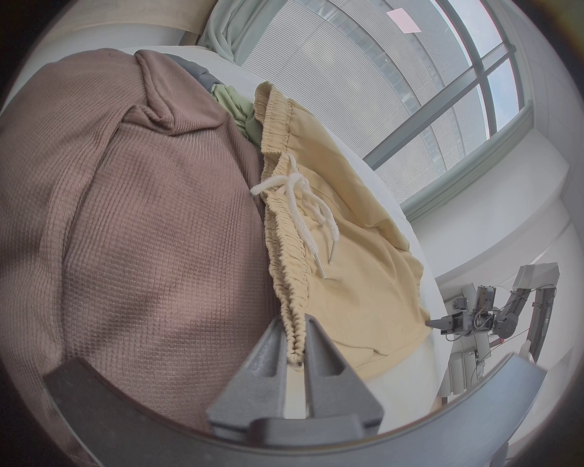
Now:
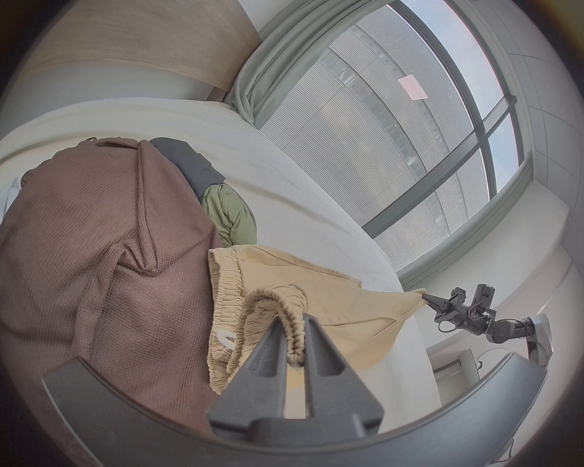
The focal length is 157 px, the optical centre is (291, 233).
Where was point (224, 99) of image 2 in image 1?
[197, 43]
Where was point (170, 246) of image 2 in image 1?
[187, 113]
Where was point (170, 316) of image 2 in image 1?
[195, 179]
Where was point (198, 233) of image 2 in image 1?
[213, 118]
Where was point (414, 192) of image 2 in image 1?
[408, 127]
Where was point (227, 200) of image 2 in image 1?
[237, 95]
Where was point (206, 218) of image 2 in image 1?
[219, 106]
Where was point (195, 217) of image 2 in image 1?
[208, 103]
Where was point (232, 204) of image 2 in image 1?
[242, 101]
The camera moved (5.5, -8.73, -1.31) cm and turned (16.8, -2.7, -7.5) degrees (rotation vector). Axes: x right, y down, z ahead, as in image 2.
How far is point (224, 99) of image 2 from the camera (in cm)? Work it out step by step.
Same point in image 1: (197, 43)
Lens distortion: too large to triangulate
Estimated depth: about 75.5 cm
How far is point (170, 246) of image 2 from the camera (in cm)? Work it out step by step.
Same point in image 1: (187, 113)
Lens distortion: too large to triangulate
Estimated depth: about 13.5 cm
